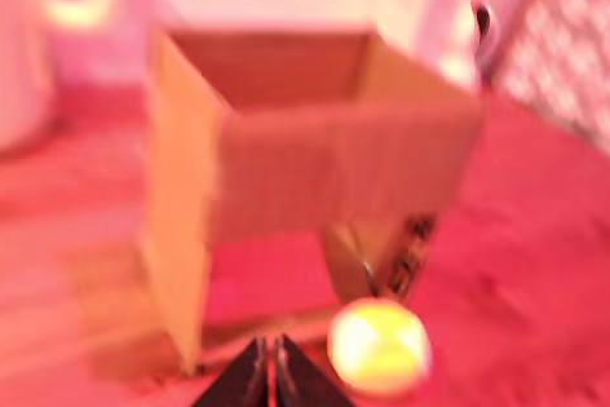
Could you estimate how far the footbag at (381,349) is from the camera in centimeters?
34.0
Give the depth of the tower at (308,169) relative to the camera. [centimeters]
28.1
Planning a pinch grasp: is the footbag at (381,349) narrower than the 10 centimeters finger gap?
Yes.
